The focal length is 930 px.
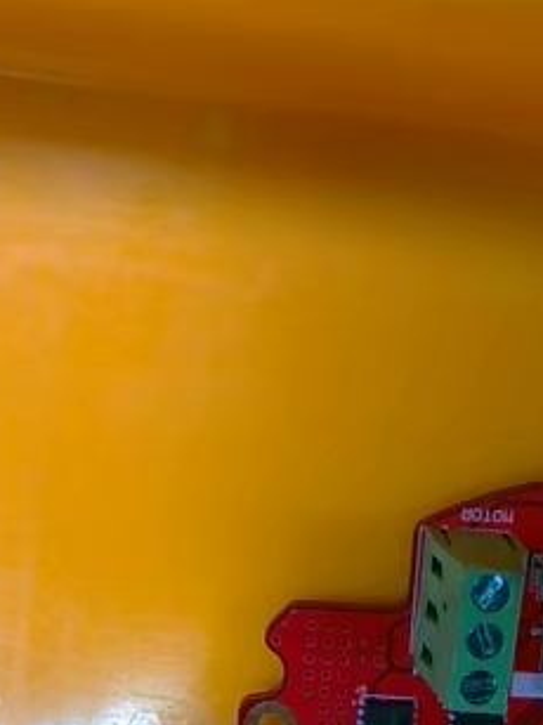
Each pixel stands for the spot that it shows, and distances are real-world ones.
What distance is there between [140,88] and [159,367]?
32 mm

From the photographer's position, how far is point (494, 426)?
113 millimetres

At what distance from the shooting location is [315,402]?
11.3cm

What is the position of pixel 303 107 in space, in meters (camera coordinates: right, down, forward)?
(0.004, -0.029, 0.108)

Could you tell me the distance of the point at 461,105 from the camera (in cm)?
10.9

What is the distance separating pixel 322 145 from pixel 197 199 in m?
0.016

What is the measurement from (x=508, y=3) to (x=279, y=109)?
30 mm

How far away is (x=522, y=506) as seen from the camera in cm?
11.5

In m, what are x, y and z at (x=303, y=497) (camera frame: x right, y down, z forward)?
(0.004, 0.017, 0.115)

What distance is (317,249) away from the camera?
10.9cm

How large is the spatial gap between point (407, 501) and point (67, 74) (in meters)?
0.065

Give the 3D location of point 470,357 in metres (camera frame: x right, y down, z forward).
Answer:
(0.024, -0.001, 0.112)

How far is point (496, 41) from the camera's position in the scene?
0.357ft

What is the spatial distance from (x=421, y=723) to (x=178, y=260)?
0.211 ft

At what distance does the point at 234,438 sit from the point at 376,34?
0.167ft

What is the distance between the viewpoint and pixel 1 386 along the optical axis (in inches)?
4.45

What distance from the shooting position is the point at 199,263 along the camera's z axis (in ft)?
0.360

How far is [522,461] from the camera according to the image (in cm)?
11.4
